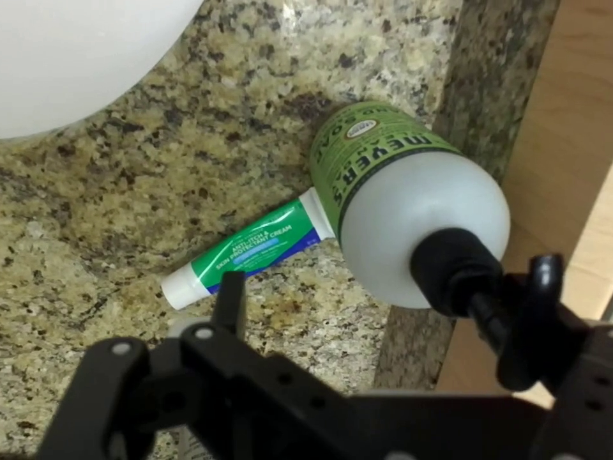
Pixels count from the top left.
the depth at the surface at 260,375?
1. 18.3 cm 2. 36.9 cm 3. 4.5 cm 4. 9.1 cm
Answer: 4
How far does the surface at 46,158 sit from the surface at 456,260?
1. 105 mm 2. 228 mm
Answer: 2
